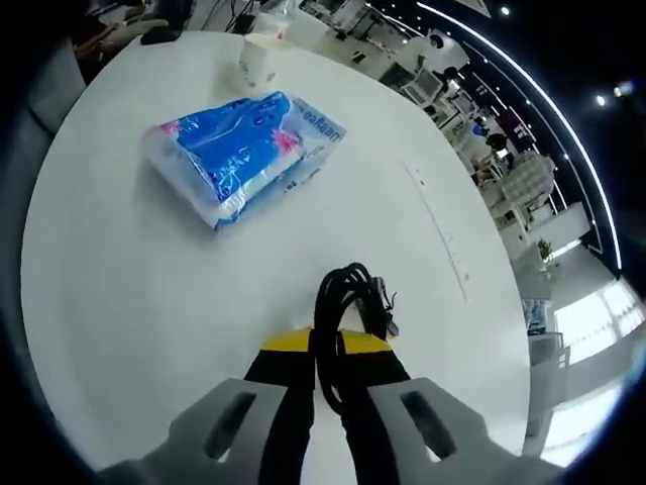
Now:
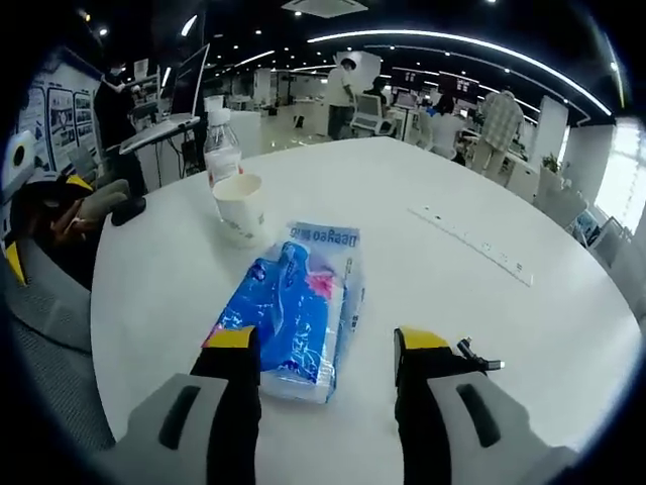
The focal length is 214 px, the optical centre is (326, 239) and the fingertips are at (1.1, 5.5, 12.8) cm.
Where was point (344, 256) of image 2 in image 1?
[319, 142]
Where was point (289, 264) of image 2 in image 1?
[267, 102]
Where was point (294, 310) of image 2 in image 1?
[246, 140]
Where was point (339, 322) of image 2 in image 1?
[277, 175]
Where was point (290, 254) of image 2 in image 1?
[274, 97]
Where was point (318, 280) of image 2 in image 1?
[284, 139]
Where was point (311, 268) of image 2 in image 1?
[284, 127]
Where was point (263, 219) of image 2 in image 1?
[272, 79]
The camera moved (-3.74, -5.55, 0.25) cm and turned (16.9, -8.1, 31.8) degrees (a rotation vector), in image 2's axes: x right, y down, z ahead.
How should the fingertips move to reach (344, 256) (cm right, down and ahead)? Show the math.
In image 1: (319, 142)
Lens distortion: too large to triangulate
Depth by eye ≈ 27.0 cm
Right of the camera = (x − centre x) × depth ÷ focal length = (344 − 326) × 27.0 ÷ 214 = 2.3 cm
Down from the camera = (y − centre y) × depth ÷ focal length = (256 − 239) × 27.0 ÷ 214 = 2.1 cm
Offset = (right, down, depth) − fingertips = (2.3, 2.1, 27.0) − (1.1, 5.5, 12.8) = (1.2, -3.4, 14.2) cm
If I closed now, would that point be between the fingertips? no
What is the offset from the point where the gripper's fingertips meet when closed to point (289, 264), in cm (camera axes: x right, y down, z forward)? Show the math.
In image 1: (267, 102)
Lens distortion: too large to triangulate
Depth by eye ≈ 19.4 cm
Right of the camera = (x − centre x) × depth ÷ focal length = (289 − 326) × 19.4 ÷ 214 = -3.4 cm
Down from the camera = (y − centre y) × depth ÷ focal length = (264 − 239) × 19.4 ÷ 214 = 2.3 cm
Offset = (right, down, depth) − fingertips = (-3.4, 2.3, 19.4) − (1.1, 5.5, 12.8) = (-4.5, -3.2, 6.6) cm
If I closed now, would that point be between the fingertips? no
